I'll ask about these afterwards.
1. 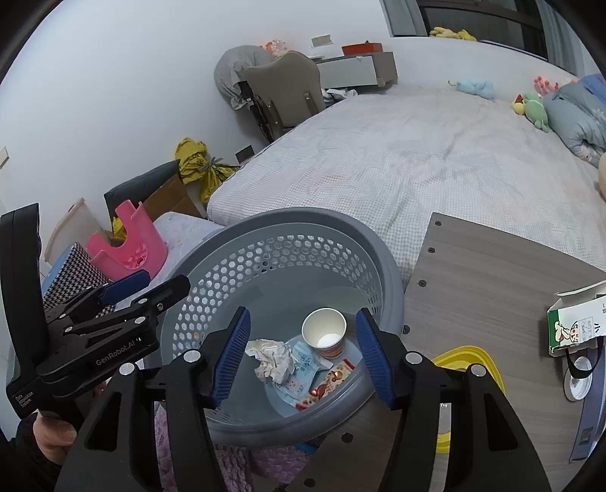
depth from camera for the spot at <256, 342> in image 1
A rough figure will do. 359mm
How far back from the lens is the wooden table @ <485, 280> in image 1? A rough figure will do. 167mm
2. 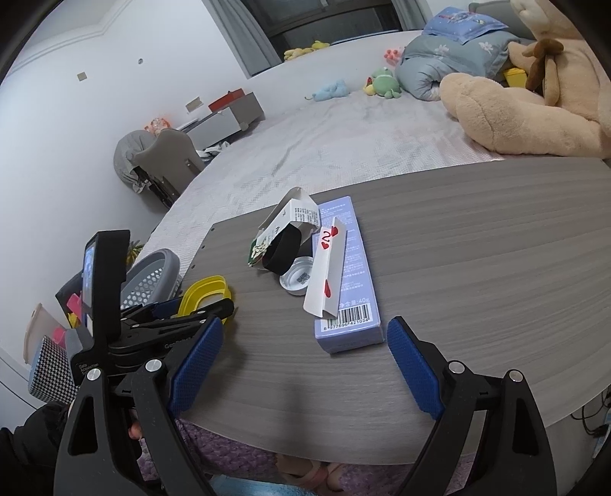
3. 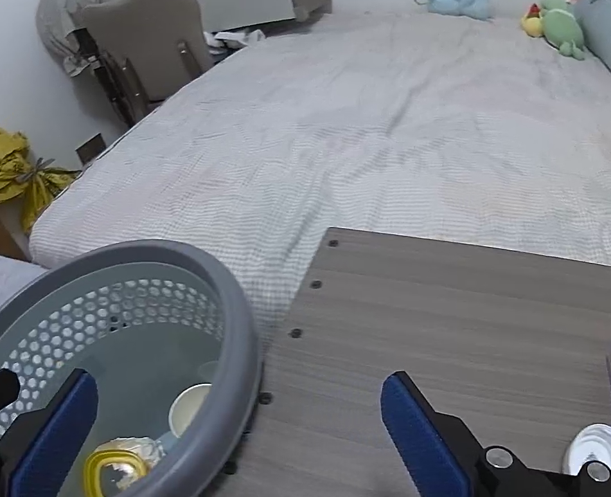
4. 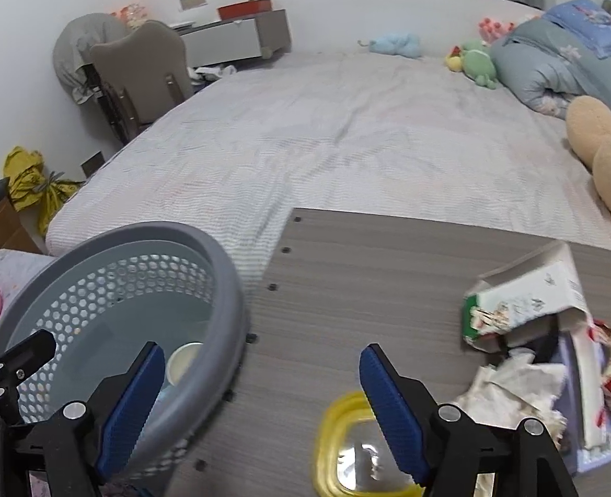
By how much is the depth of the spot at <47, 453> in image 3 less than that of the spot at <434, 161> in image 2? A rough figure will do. 378mm
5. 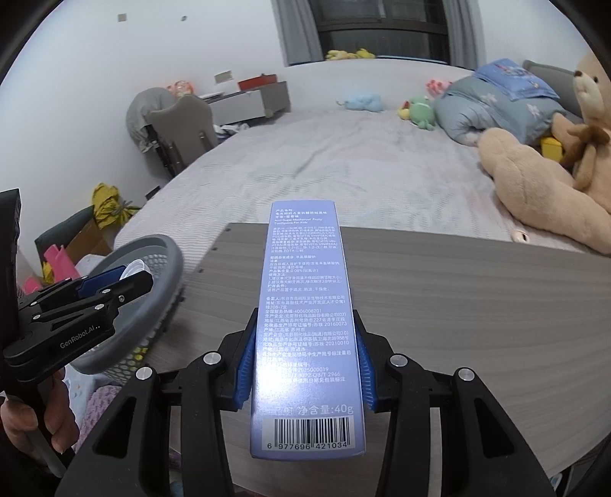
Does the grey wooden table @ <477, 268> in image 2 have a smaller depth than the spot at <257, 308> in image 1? yes
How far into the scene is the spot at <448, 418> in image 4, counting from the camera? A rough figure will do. 71mm
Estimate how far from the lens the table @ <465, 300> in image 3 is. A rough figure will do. 242mm
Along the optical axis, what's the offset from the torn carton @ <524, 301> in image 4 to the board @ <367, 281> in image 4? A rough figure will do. 83mm
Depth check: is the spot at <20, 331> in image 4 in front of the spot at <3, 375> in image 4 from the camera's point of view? no
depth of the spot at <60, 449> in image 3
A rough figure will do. 75mm
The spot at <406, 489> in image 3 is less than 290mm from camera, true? yes
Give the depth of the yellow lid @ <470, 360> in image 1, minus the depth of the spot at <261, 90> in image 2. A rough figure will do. -1299mm
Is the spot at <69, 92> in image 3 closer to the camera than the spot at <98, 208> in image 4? no
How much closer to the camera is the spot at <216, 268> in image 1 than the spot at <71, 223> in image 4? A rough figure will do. 249mm
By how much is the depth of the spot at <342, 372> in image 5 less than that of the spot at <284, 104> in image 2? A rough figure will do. 1411mm
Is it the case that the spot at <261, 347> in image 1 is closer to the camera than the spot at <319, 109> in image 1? yes
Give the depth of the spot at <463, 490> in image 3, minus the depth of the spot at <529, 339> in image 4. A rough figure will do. -92mm
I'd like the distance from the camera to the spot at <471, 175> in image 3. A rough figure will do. 503mm
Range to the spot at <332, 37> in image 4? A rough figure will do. 1403mm
